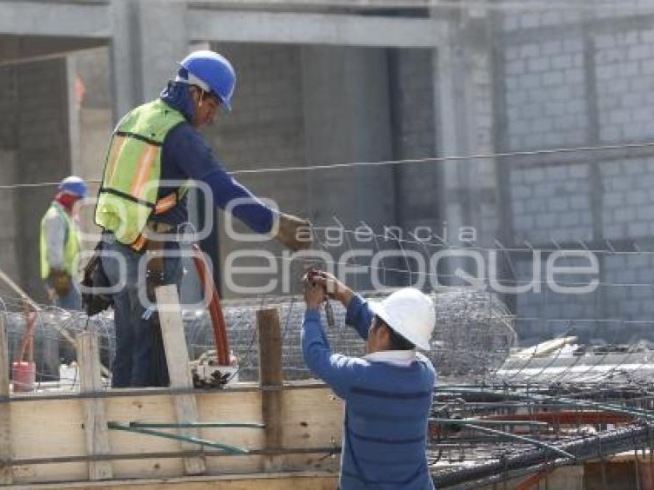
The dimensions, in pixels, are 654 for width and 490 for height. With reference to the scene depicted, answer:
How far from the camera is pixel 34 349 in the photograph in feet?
104

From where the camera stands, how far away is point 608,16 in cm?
4498

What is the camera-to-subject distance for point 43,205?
52.5 m

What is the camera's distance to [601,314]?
4488cm

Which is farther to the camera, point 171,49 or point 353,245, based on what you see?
point 353,245

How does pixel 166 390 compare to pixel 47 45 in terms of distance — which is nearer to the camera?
pixel 166 390

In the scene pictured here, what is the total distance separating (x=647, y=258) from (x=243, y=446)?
28.9m

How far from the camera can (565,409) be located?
18.1m

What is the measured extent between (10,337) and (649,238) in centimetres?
1492

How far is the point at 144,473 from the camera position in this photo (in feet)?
50.3

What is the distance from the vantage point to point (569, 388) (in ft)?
62.1

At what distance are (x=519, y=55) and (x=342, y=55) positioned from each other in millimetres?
2695

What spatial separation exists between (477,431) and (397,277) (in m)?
30.4

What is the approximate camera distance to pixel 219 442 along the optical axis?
1541cm

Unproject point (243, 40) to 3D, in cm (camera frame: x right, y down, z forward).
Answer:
(-93, -229, 4215)

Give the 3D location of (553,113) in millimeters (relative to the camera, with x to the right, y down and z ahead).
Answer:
(2767, -1609, 46038)

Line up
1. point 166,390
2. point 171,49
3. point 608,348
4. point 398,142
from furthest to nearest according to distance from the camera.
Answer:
point 398,142, point 171,49, point 608,348, point 166,390

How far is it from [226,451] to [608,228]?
30343 mm

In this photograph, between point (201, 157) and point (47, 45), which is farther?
point (47, 45)

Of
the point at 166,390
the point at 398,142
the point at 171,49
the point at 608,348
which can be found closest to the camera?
the point at 166,390

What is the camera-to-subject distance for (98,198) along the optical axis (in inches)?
643

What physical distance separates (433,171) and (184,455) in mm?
32463

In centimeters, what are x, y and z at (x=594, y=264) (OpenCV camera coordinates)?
(314, 23, 4432)
